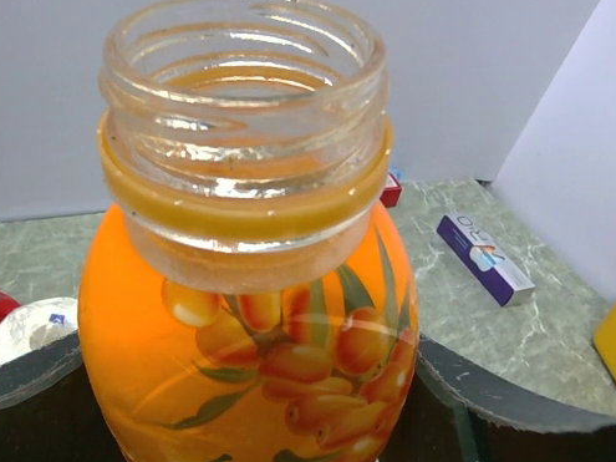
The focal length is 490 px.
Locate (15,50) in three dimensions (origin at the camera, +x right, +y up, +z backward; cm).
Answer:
(-33.9, 20.9, -54.7)

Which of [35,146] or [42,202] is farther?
[42,202]

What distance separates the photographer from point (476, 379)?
0.09 meters

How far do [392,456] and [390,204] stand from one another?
81.9cm

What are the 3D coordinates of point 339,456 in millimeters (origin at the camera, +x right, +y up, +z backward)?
(5, -38, -81)

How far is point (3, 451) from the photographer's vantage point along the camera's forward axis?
0.205ft

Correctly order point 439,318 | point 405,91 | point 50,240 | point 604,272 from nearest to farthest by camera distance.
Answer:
point 50,240
point 439,318
point 405,91
point 604,272

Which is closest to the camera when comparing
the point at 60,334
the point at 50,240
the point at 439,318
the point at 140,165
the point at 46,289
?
the point at 140,165

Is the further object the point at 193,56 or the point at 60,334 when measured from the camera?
the point at 60,334

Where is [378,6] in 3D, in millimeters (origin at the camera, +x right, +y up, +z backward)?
(102, 323, -719)

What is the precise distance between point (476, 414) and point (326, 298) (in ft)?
0.09

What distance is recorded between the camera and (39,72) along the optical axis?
57.4 cm

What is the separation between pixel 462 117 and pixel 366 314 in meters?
0.94

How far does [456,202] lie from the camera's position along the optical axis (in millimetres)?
987

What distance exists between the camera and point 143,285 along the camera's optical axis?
6.6 centimetres

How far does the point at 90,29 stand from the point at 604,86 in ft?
2.71

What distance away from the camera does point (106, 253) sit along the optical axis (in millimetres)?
72

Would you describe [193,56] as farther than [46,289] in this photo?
No

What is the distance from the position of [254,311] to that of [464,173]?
41.91 inches

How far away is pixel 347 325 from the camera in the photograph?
0.07 metres

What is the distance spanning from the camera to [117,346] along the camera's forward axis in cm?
7.1

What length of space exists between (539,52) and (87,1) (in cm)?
75.1

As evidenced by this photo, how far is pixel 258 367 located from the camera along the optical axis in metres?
0.07
